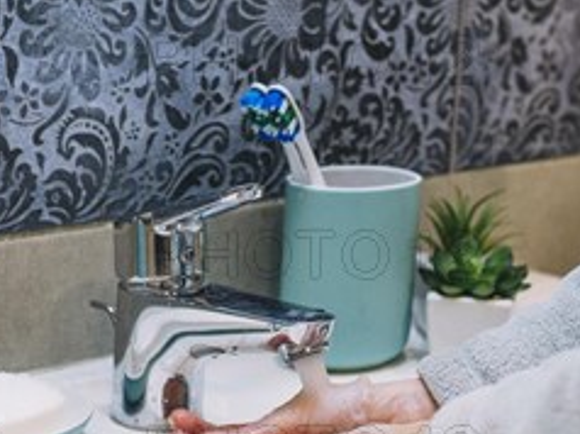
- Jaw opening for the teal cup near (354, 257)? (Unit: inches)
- About 3 in, judging by the image.
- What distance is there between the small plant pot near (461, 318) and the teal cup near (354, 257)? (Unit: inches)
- It comes to 3 in.
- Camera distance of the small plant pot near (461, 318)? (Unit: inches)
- The camera is 56 in from the small plant pot near (461, 318).
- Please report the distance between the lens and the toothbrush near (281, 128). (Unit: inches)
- Estimated at 54 in.
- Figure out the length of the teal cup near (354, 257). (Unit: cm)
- About 11 cm.
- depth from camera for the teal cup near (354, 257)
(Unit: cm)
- I'd estimate 141 cm.
